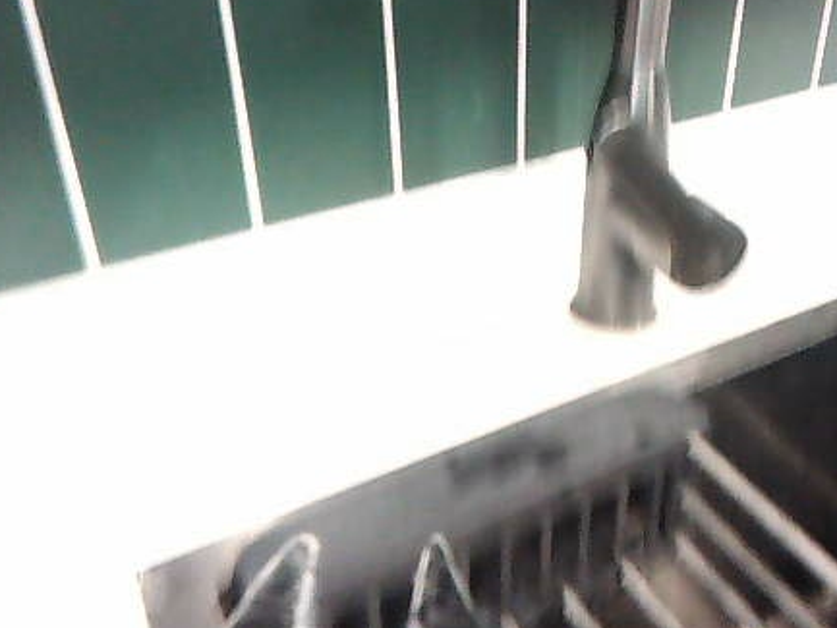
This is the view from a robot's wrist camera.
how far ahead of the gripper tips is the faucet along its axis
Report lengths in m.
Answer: The faucet lies ahead of the gripper tips, along the gripper axis, by 0.277 metres.
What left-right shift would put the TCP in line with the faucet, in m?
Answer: The lateral offset of the faucet from the gripper fingertips is 0.092 metres right.
